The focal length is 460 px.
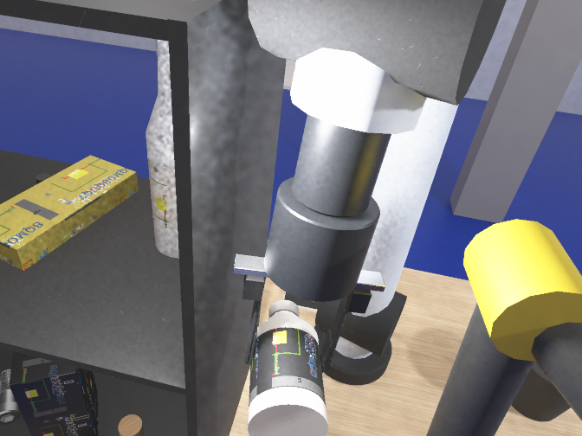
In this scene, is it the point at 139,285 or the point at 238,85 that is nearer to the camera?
the point at 238,85

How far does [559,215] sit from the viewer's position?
242.7cm

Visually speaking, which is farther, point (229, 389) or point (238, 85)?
point (229, 389)

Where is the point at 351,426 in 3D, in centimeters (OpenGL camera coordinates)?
(8.9, -31.3, -68.5)

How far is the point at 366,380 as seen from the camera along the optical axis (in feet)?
2.410

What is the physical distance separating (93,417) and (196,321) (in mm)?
373

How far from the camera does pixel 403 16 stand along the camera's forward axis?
200mm

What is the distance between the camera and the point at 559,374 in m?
0.252

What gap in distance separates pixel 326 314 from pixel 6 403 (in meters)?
0.465

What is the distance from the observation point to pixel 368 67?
229 millimetres

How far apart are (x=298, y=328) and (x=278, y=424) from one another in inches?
3.22

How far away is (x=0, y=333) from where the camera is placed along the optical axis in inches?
15.59

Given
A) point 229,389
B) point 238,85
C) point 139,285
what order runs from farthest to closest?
point 229,389
point 139,285
point 238,85

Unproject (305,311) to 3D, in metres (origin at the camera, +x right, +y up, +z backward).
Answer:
(0.026, -0.176, -0.857)

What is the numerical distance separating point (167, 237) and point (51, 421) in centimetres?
27.4

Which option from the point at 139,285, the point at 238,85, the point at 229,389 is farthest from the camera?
the point at 229,389

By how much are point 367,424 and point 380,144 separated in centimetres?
55.4

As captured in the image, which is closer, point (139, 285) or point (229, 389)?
point (139, 285)

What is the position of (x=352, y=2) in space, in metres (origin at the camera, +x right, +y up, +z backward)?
(0.027, 0.098, -0.207)

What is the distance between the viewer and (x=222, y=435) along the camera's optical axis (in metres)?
0.579

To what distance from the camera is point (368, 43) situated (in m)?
0.216

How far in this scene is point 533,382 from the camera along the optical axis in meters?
0.686

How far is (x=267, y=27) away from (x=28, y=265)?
37.2 cm
